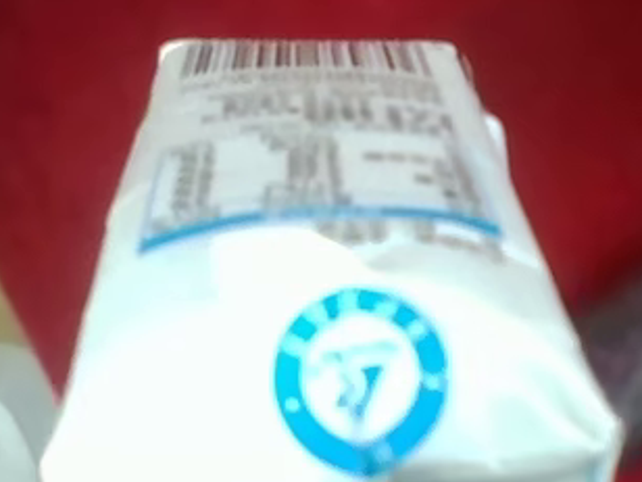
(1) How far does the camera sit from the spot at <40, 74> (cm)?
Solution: 40.4 centimeters
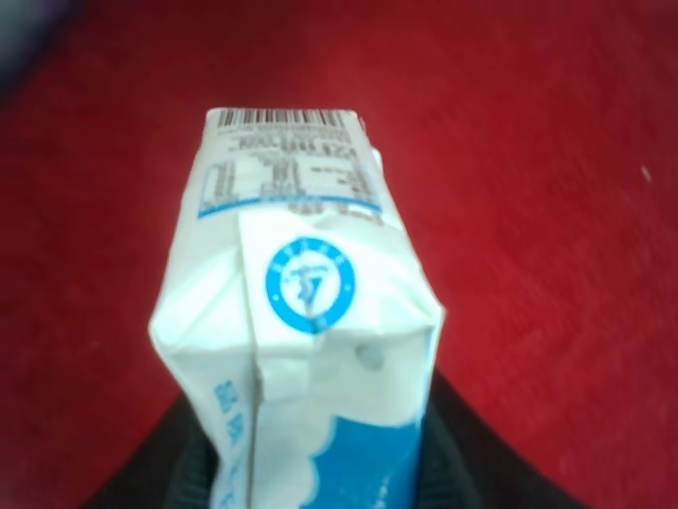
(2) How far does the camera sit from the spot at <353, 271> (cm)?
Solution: 9.1 centimeters
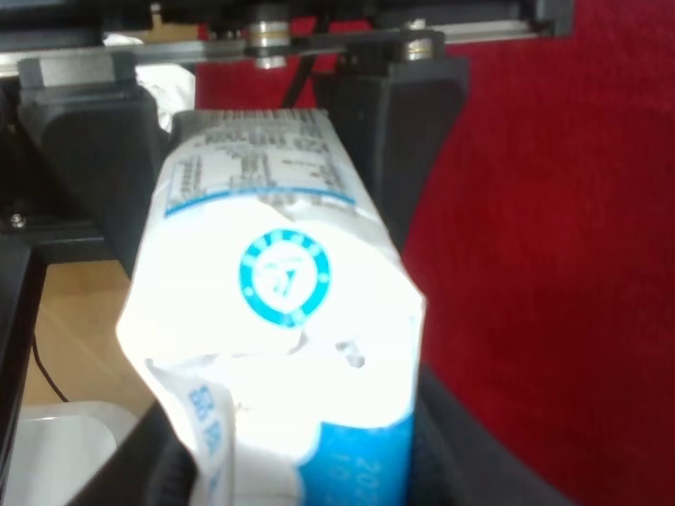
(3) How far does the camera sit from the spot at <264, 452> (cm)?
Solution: 9.5 centimeters
